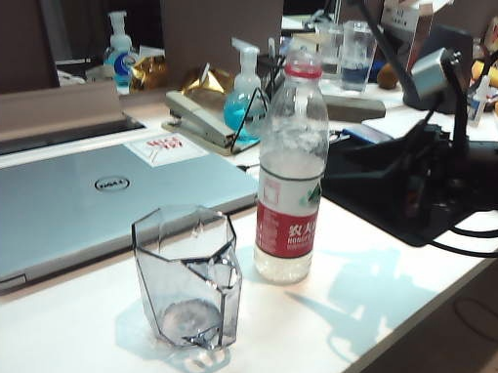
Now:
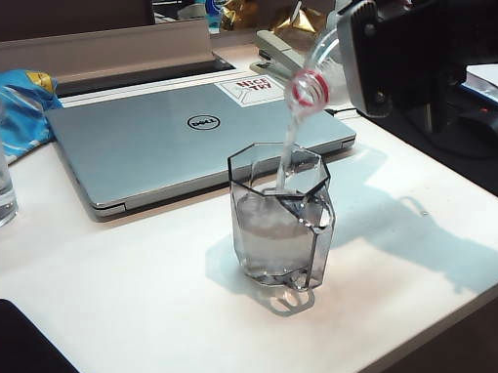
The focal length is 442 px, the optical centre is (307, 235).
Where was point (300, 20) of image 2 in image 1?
[209, 82]
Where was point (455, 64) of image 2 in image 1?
moved
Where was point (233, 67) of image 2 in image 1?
[144, 126]
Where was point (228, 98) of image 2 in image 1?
[137, 158]
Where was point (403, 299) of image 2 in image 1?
[317, 346]
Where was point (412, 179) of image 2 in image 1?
[322, 228]
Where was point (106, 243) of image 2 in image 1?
[6, 319]
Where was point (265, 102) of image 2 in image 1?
[176, 161]
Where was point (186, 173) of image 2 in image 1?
[93, 237]
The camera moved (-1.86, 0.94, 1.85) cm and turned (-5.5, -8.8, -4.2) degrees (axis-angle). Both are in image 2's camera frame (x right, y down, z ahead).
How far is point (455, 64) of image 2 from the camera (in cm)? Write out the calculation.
Match in image 1: it moved, so can't triangulate
Estimated depth ~ 33.2 cm
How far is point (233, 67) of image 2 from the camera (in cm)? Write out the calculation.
Match in image 1: (144, 126)
Lens distortion: small
Corrected for the turn = (144, 126) rotated by (5.5, 8.8, 4.2) degrees = (224, 76)
Disparity in x = 224 - 233 = -9 px, too small to triangulate
Estimated depth ~ 76.4 cm
